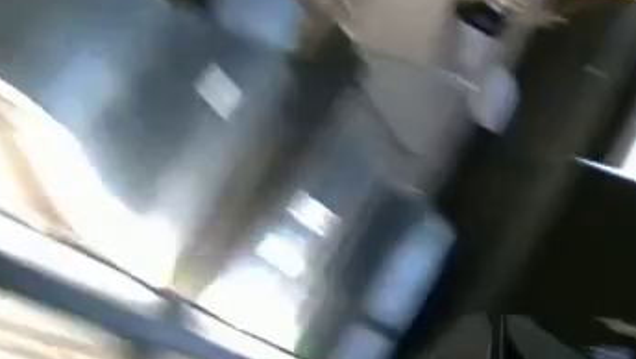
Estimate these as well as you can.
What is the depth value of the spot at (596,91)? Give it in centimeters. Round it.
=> 222
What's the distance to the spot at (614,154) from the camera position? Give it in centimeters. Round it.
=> 236
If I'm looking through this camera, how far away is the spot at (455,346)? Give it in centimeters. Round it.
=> 8
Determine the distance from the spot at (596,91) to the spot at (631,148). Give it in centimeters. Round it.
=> 38
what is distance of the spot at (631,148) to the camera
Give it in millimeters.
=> 2406
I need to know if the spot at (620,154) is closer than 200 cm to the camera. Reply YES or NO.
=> NO.
